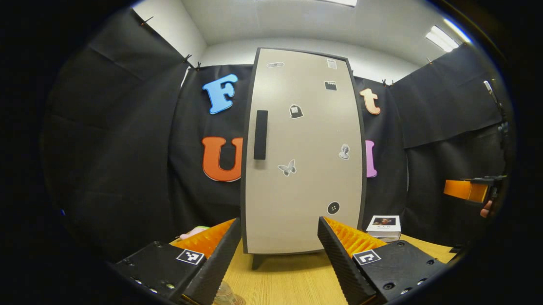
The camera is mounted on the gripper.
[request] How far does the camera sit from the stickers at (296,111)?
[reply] About 43.6 cm.
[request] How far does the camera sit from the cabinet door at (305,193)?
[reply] About 40.4 cm.
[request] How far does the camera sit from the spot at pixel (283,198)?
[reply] About 40.3 cm.
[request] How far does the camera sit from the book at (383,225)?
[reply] About 46.3 cm.
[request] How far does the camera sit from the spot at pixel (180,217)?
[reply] About 80.9 cm.
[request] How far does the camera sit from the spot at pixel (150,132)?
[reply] About 69.7 cm.
